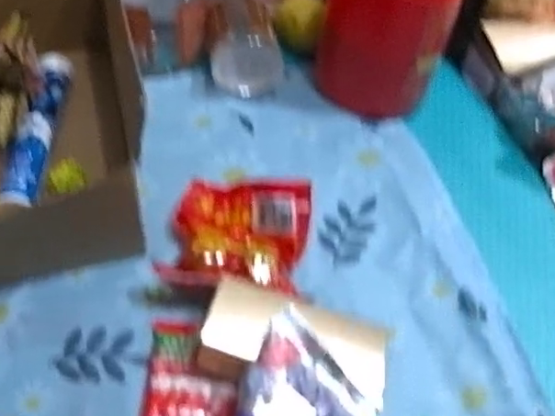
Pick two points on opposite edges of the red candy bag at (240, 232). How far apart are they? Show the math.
True size ≈ 8.7 cm
Endpoints: (174, 229), (308, 237)
Apparent size = √((308 − 174)² + (237 − 229)²) = 134 px
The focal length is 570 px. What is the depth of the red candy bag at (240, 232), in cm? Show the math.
Depth = focal length × true size ÷ apparent size = 570 × 8.7 ÷ 134 = 37.0 cm
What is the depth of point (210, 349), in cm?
29.5
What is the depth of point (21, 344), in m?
0.34
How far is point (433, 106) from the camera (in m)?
0.46
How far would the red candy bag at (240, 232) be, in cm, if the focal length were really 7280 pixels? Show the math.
Depth = focal length × true size ÷ apparent size = 7280 × 8.7 ÷ 134 = 472.7 cm
